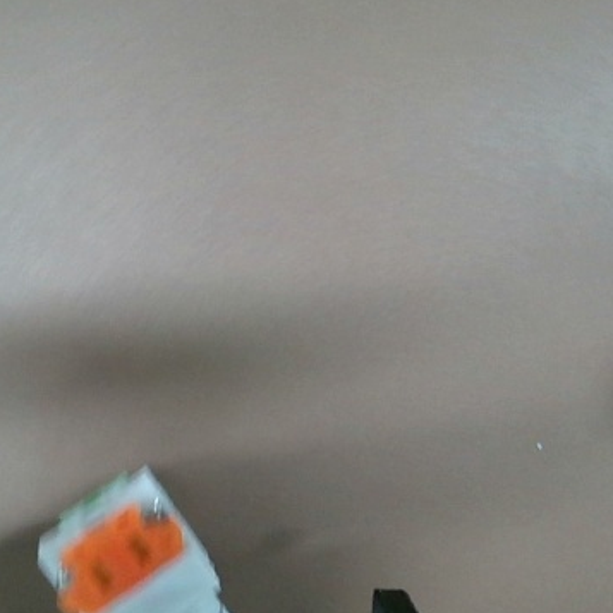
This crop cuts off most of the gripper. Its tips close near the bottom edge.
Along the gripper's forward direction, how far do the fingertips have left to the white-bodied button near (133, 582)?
Around 19 millimeters forward.
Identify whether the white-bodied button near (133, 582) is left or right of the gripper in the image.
Left, judging by the image.
